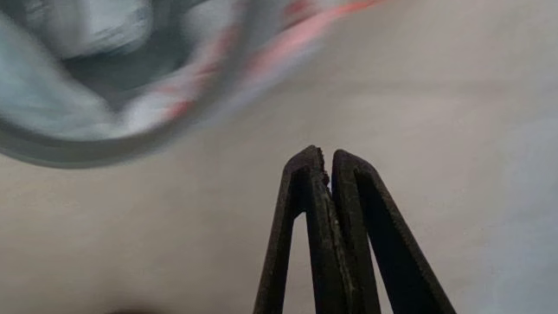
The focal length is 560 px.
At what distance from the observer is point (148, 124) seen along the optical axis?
35.6 cm

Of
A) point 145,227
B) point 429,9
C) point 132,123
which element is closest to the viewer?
point 132,123

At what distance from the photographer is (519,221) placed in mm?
594

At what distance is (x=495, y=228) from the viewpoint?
602 mm

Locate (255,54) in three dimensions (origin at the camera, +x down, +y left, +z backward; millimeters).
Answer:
(-63, 15, -345)

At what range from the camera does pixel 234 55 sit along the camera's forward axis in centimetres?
34.0

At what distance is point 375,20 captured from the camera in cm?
57.4

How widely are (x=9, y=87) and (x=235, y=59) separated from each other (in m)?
0.155

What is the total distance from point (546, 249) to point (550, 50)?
0.212m

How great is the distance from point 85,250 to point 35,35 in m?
0.371

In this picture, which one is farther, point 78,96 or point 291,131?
point 291,131

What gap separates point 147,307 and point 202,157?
214mm

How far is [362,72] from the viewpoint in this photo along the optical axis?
1.933ft

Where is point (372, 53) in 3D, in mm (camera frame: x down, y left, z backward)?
(-107, -96, -582)

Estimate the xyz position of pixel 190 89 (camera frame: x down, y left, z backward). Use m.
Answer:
(-0.042, 0.055, -0.350)

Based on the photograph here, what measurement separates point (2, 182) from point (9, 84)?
14.86 inches

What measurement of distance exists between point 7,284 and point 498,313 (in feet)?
2.041

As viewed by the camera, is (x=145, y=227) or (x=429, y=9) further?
(x=145, y=227)

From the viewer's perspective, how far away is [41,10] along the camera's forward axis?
41.1 cm

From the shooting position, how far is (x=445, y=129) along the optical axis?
586 mm

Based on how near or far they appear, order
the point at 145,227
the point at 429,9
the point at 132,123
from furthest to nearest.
the point at 145,227 > the point at 429,9 > the point at 132,123

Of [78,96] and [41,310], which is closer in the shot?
[78,96]

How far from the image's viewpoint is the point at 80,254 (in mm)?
702
